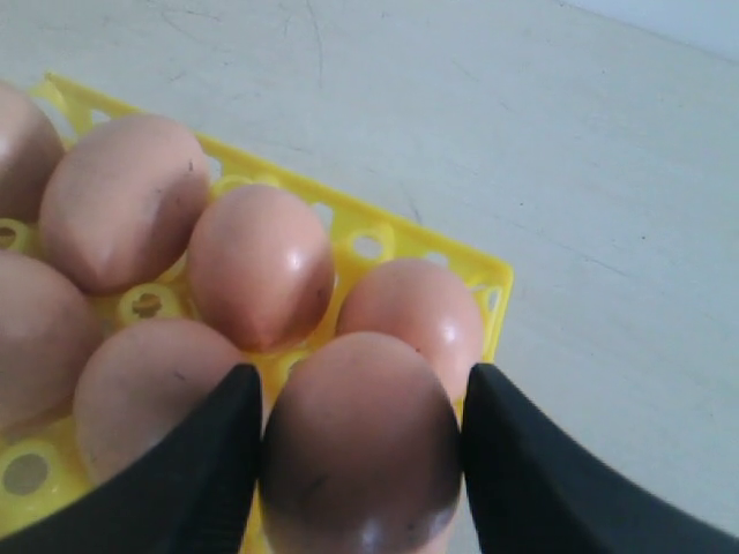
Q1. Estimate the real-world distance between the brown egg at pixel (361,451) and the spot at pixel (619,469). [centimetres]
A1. ~14.3 cm

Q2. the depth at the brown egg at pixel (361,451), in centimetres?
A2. ~10.0 cm

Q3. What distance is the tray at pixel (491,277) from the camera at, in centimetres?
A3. ~21.5 cm

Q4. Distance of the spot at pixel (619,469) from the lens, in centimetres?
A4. ~20.3 cm

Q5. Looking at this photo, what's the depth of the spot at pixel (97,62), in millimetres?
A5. ~275 mm

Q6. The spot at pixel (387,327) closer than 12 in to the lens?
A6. yep

